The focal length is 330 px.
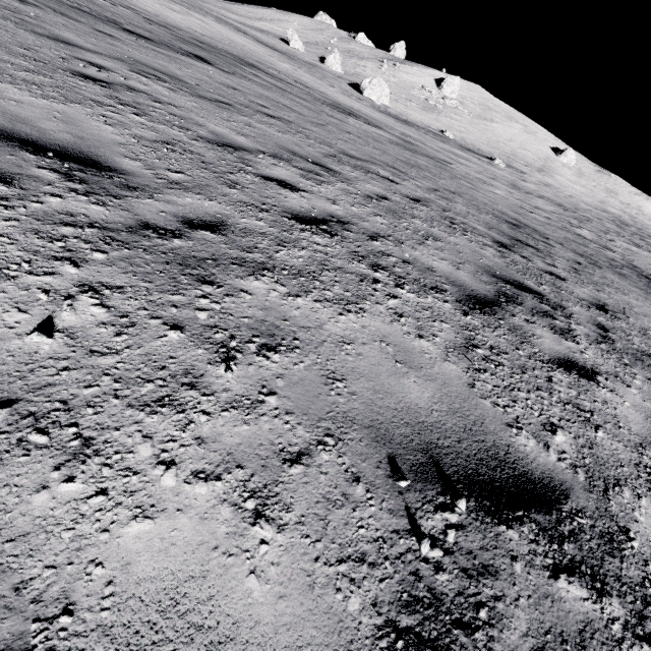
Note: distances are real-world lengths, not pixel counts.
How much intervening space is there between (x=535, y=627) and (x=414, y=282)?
278 cm

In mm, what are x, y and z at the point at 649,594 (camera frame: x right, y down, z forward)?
(1613, 1340, 1621)

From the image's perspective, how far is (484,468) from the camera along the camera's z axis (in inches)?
72.7

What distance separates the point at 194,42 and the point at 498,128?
57956 mm

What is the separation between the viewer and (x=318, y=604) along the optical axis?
3.63 feet

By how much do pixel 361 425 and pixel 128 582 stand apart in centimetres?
112

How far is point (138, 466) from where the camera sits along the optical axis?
4.01ft

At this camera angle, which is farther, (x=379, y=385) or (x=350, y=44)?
(x=350, y=44)

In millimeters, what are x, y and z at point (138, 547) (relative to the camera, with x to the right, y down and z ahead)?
(-604, 719, 1053)

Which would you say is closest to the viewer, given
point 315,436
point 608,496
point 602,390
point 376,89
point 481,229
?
point 315,436

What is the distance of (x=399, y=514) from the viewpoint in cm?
144

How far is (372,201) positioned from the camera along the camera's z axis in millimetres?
5449

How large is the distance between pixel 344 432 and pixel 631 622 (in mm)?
1520

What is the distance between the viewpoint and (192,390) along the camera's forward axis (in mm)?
1529

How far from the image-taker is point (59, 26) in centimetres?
655

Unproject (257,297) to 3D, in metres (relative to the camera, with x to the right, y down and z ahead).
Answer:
(-0.47, -0.19, 2.25)

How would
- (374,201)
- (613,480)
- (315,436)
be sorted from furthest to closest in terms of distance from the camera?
(374,201), (613,480), (315,436)

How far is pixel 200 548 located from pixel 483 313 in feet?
11.2

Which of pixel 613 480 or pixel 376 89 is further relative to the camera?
pixel 376 89

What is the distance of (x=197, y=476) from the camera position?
1.27 meters

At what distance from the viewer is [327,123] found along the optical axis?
10773mm

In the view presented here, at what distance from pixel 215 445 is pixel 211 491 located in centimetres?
19

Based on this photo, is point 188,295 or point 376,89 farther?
point 376,89
